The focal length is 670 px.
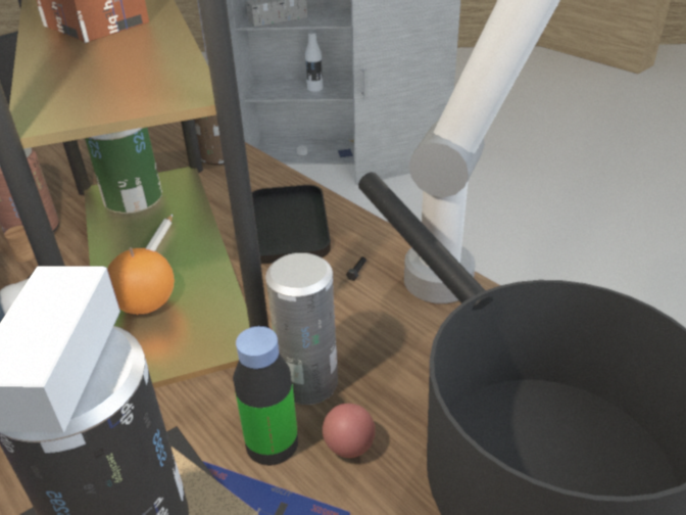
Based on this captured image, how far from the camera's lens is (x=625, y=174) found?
2.532m

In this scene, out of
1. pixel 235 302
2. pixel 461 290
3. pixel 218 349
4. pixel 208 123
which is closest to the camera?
pixel 461 290

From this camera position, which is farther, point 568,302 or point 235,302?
point 235,302

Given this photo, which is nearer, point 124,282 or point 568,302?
point 568,302

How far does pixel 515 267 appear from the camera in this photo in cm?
210.9

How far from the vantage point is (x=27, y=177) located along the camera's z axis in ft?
1.501

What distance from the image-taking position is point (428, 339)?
65.6 cm

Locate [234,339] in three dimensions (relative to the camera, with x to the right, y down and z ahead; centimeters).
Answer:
(-10.6, 8.0, 65.3)

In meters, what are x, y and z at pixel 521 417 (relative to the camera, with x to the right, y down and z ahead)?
(0.151, 0.136, 0.573)

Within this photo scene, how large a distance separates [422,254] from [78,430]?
1.191ft

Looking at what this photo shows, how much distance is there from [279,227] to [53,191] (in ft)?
1.083

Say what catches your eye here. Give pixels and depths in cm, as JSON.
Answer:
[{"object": "pencil", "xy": [159, 234], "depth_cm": 78.3}, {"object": "bottle", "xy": [264, 398], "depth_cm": 49.6}, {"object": "box", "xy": [43, 352], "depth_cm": 24.9}, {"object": "cylinder", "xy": [18, 244], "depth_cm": 76.3}]

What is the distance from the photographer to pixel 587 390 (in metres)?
0.593

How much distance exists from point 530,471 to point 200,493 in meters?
0.280

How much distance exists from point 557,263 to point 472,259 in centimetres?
151.8

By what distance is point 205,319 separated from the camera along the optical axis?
678mm

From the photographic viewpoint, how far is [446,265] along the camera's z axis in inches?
21.81

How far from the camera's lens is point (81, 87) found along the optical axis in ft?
1.686
